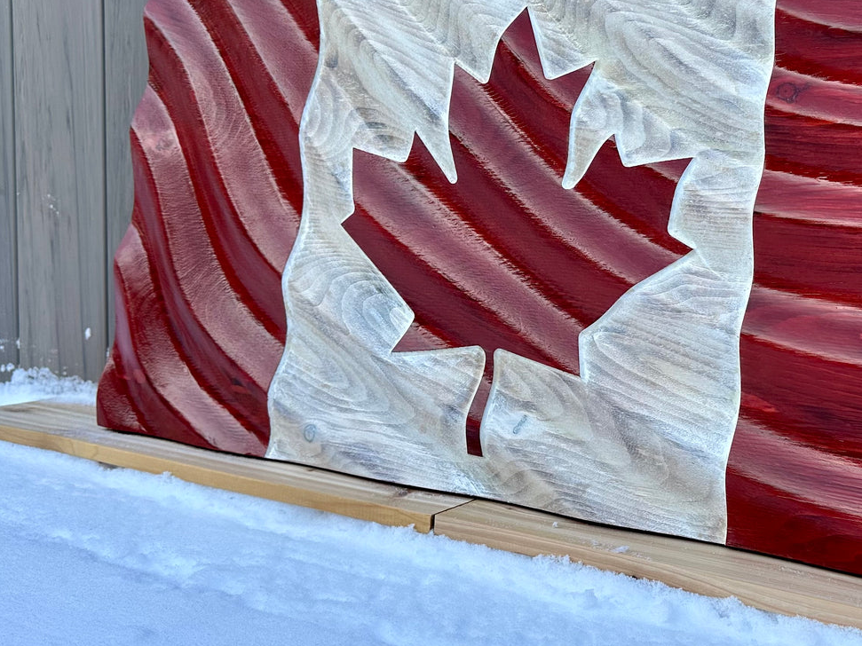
How far off is the wooden canada flag seen at (645,240) from point (305,218)?
[A] 37.5 in
[B] 8.8 in
[C] 14.2 in
[D] 23.1 in
[C] 14.2 in
Could you tell me how far apart point (399,460) and the carved maple leaf seen at (510,220) really are?
[A] 9.7 in
[B] 6.9 in
[A] 9.7 in
Looking at this photo, what's the depth of the carved maple leaf?
[A] 43.1 in
[B] 71.1 in
[C] 26.2 in
[A] 43.1 in
distance point (603,419) and point (271,425)
[A] 8.6 in
[B] 14.3 in
[B] 14.3 in
How far from the camera would you say the wooden canada flag is?
[A] 22.4 in
[B] 12.3 in
[C] 40.9 in
[D] 74.6 in
[C] 40.9 in
Depth check: which is nearer the camera, point (603,419) or point (271,425)?
[A] point (271,425)
[B] point (603,419)
[B] point (603,419)
Point (399,460) is how far from the camera?
[A] 26.3 in
[B] 44.9 in
[C] 9.1 in
[D] 15.5 in
[B] 44.9 in
